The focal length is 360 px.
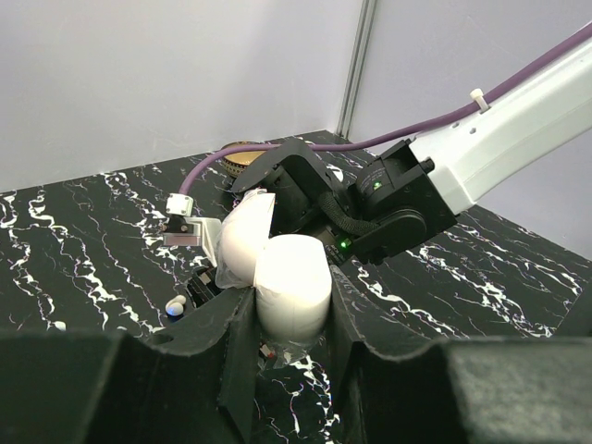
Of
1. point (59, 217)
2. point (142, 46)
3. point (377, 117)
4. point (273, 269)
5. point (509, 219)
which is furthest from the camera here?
point (377, 117)

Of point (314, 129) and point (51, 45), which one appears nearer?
point (51, 45)

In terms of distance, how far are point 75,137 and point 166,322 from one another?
66.7 centimetres

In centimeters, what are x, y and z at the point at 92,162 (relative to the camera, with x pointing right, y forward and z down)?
(-37.9, 66.0, -11.6)

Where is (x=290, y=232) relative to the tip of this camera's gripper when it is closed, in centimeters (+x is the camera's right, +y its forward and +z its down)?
(-0.3, 14.2, -1.3)

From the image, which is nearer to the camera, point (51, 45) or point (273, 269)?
point (273, 269)

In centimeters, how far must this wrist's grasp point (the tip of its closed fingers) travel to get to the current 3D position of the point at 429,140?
19.4

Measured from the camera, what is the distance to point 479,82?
0.76 m

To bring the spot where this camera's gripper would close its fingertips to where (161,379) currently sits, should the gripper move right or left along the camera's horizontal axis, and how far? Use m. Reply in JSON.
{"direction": "left", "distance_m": 0.017}

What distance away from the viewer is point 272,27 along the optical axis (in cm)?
76.5

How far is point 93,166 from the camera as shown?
2.185 ft

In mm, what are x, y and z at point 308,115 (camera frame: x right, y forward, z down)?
(30, 970, -297)

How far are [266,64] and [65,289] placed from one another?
611mm

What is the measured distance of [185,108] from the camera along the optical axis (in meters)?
0.73

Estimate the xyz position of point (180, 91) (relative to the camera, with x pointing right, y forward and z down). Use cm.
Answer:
(-22.8, 70.4, -26.3)

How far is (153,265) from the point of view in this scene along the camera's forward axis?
0.49 m

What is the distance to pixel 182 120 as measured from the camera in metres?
0.74

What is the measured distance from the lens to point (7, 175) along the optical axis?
1.912 ft

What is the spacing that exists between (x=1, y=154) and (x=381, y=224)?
2.019 feet

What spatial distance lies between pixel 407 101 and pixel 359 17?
0.25 metres

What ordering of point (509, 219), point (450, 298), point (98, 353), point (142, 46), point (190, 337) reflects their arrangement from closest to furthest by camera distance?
point (98, 353)
point (190, 337)
point (450, 298)
point (142, 46)
point (509, 219)

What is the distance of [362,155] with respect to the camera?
911 mm

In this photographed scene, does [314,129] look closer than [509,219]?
No

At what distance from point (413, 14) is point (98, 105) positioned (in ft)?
2.31

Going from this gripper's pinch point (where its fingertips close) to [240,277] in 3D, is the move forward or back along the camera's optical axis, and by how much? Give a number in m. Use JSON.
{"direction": "back", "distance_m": 0.031}

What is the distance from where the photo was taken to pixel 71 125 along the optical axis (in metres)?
0.61

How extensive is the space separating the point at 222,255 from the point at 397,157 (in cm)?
22.4
